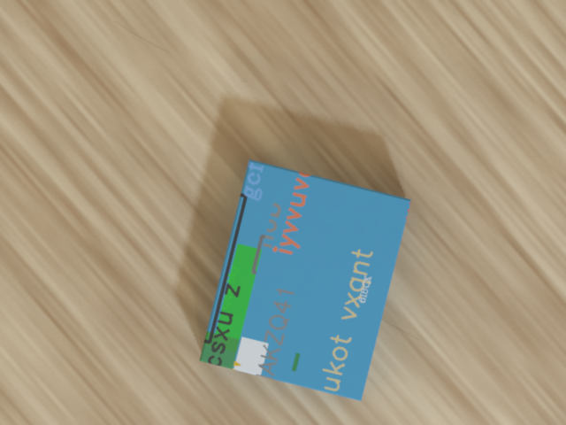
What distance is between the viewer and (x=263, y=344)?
0.64 meters

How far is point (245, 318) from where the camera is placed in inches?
25.19

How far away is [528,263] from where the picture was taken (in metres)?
0.67

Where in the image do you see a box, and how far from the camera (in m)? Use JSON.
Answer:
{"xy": [305, 280], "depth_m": 0.640}

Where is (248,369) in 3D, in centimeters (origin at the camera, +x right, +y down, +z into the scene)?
(-1.5, 6.5, 64.0)

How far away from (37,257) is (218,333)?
0.09 m

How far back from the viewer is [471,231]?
26.20 inches

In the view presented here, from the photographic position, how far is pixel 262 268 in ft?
2.10

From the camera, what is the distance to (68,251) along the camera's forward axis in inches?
26.20

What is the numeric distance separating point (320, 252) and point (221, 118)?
7.6 cm

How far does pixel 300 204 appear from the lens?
2.097 ft

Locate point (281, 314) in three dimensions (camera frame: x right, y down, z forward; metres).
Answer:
(-0.001, 0.043, 0.640)

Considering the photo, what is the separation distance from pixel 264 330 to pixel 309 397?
0.04 m

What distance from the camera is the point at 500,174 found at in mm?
665

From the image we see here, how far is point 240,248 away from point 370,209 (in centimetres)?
5.6
